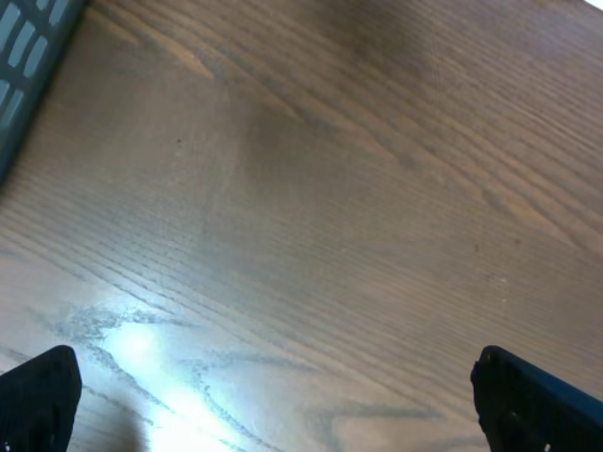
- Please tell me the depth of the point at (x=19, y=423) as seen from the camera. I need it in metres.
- around 0.071 meters
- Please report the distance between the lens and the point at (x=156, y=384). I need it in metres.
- around 0.311 meters
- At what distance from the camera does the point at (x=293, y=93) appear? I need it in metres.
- around 0.324 meters
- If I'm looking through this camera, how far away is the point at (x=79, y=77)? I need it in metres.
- around 0.292 meters
